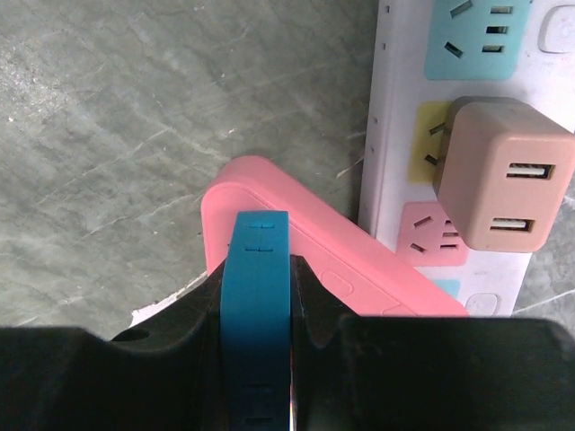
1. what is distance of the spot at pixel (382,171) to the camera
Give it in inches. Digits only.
6.3
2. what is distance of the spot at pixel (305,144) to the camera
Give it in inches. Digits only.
7.0
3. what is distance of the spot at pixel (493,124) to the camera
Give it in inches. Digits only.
4.6
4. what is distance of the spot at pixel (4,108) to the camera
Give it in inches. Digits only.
5.6
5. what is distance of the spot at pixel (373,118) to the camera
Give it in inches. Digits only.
6.3
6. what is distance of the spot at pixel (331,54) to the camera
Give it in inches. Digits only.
6.4
